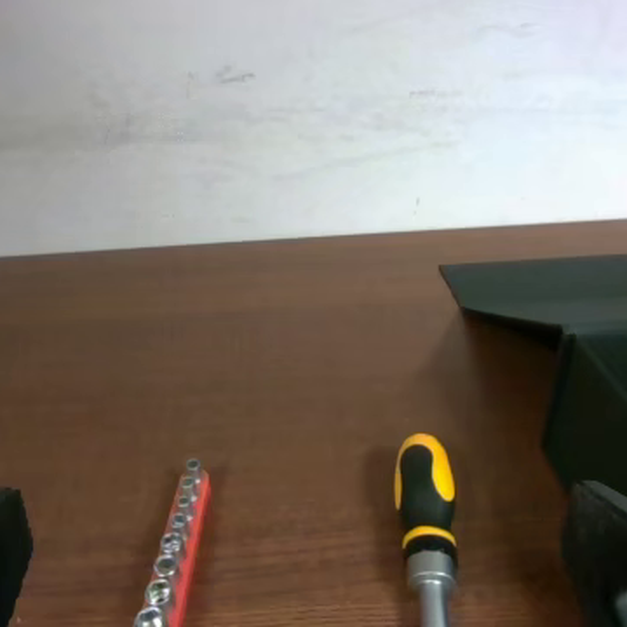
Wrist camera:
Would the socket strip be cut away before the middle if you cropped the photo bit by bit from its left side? yes
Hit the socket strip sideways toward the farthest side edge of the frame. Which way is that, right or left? right
